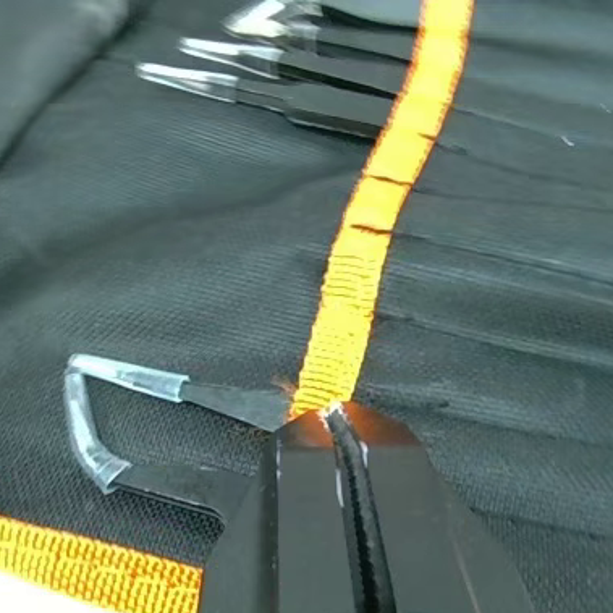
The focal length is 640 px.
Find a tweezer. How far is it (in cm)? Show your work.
Location: (369, 76)
Opposite edges: (184, 51), (403, 80)
Span in pixels = sqrt((403 - 184)^2 + (80 - 51)^2) = 221 px
Real span: about 5.6 cm
Depth = focal length * real span / span in pixels = 640 * 5.6 / 221 = 16.2 cm
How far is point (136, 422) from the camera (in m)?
0.109
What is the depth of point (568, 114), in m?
0.147
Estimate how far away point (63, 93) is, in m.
0.159
